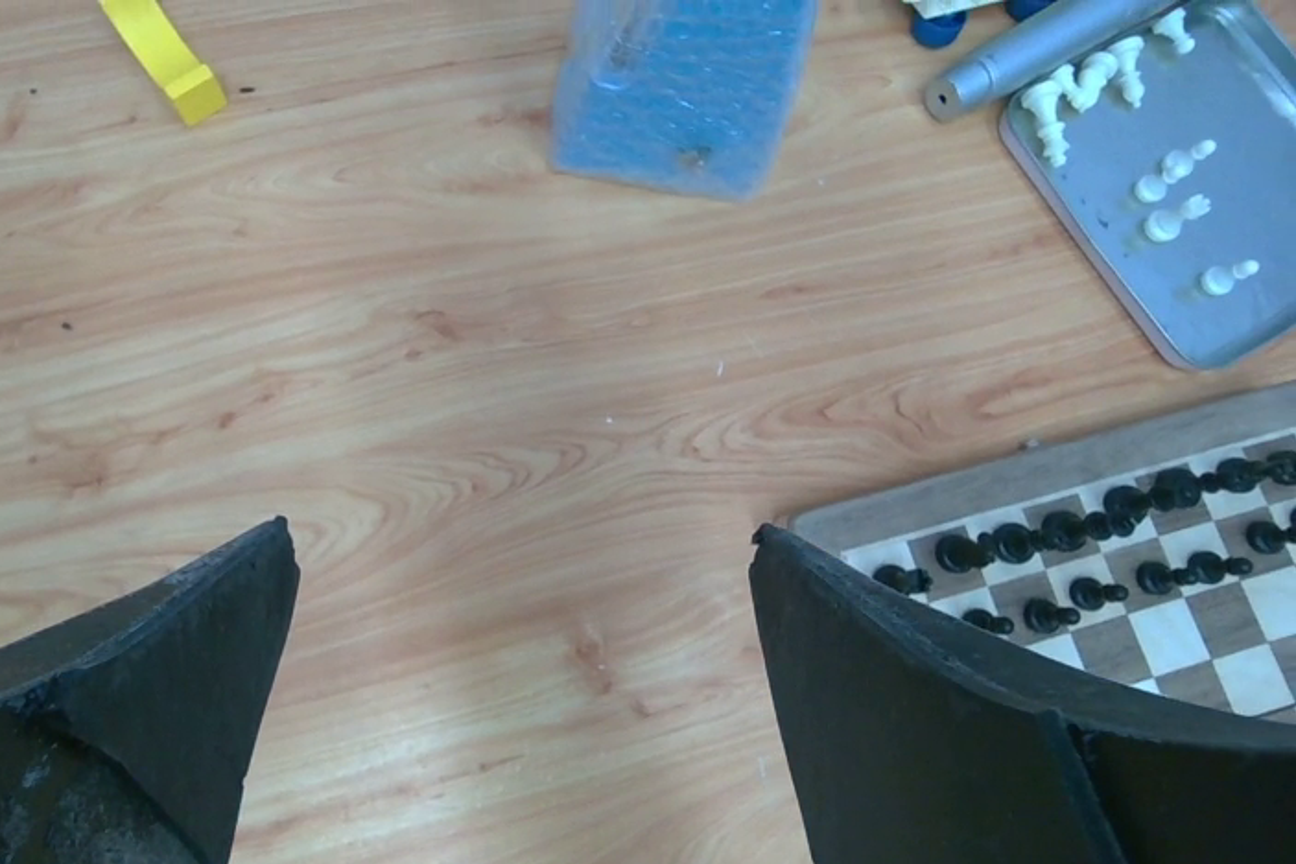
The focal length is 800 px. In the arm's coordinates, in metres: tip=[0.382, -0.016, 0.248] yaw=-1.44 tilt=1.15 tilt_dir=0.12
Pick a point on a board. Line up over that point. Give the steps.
Board: at (1197, 645)
Spot straight below the gripper: (506, 616)
Error right in the image ~ 0.322 m
Error up in the image ~ -0.012 m
Image right, in the arm's axes = (cos(yaw), sin(yaw)) = (cos(-1.44), sin(-1.44)) = (0.130, -0.991)
Image up, in the arm's axes = (-sin(yaw), cos(yaw)) = (0.991, 0.130)
Move = error right * image right + error up * image up = 0.322 * (0.130, -0.991) + (-0.012) * (0.991, 0.130) = (0.030, -0.321) m
Target = tip + move = (0.382, -0.016) + (0.030, -0.321) = (0.412, -0.337) m
Length of the move = sqrt(0.030**2 + (-0.321)**2) = 0.322 m
Lined up to begin with (within 0.02 m)? 0.322 >= 0.02, so no
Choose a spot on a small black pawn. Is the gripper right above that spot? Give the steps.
Small black pawn: at (1046, 616)
Spot straight below the gripper: (506, 616)
Error right in the image ~ 0.246 m
Error up in the image ~ 0.000 m
Image right, in the arm's axes = (cos(yaw), sin(yaw)) = (cos(-1.44), sin(-1.44)) = (0.130, -0.991)
Image up, in the arm's axes = (-sin(yaw), cos(yaw)) = (0.991, 0.130)
Move = error right * image right + error up * image up = 0.246 * (0.130, -0.991) + 0.000 * (0.991, 0.130) = (0.032, -0.244) m
Target = tip + move = (0.382, -0.016) + (0.032, -0.244) = (0.414, -0.260) m
Length of the move = sqrt(0.032**2 + (-0.244)**2) = 0.246 m
Lined up (within 0.02 m)? 0.246 >= 0.02, so no
